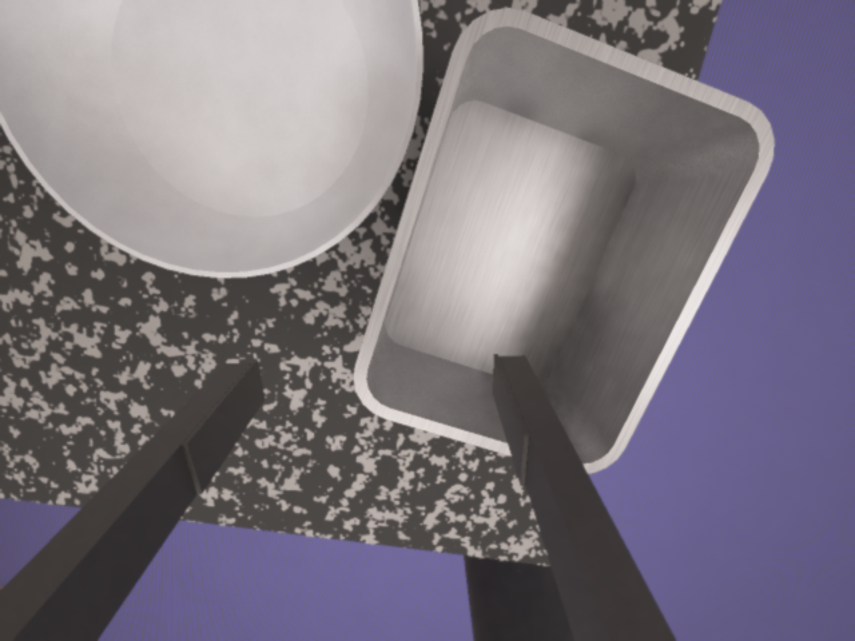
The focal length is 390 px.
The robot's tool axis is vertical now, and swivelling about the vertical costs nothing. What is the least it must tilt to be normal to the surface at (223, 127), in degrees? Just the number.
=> 0
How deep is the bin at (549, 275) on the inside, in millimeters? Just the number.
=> 71
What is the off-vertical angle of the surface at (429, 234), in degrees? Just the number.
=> 90
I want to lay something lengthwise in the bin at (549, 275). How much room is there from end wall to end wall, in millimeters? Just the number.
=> 122
